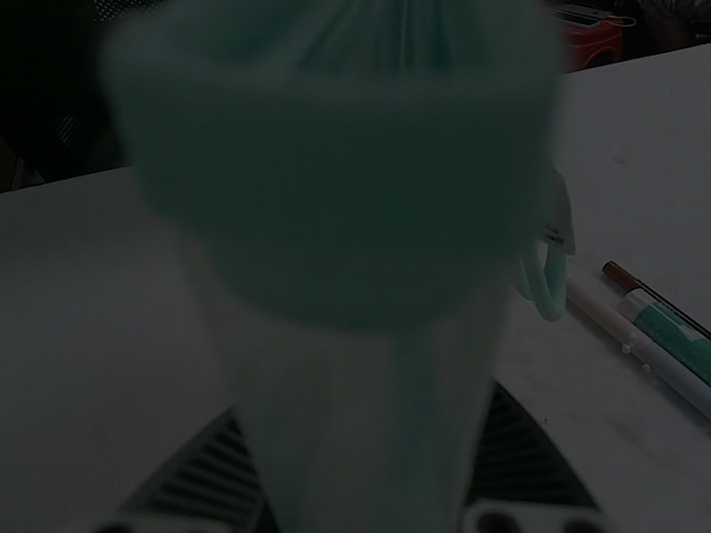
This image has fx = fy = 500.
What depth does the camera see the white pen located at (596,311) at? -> 28.9cm.
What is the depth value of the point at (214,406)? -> It's 25.3cm away.
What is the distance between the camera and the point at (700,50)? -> 55.5cm, roughly.
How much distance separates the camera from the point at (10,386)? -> It's roughly 26.8cm from the lens.
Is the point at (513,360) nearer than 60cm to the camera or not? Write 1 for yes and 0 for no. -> 1
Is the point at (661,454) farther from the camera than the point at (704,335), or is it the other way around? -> The point at (704,335).
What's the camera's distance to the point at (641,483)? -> 22.3cm from the camera.
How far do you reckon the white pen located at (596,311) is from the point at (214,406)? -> 21.7cm
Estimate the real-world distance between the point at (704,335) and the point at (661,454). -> My estimate is 7.9cm.
